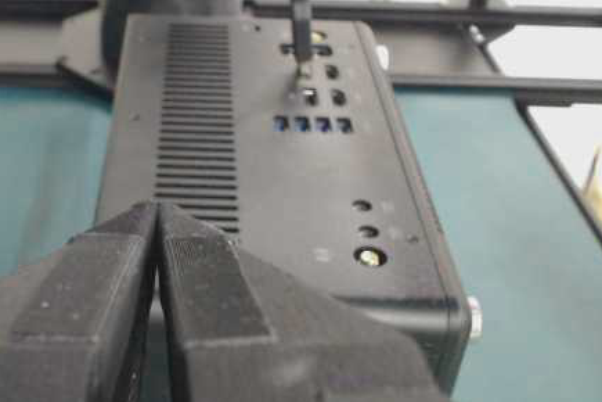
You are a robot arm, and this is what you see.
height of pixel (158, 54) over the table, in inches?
7.7 inches
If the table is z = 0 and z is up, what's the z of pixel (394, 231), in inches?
7.9 inches
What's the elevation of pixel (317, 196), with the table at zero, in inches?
7.8 inches
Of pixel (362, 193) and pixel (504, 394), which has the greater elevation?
Pixel (362, 193)
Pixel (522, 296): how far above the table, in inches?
0.0 inches
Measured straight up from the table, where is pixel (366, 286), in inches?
7.8 inches
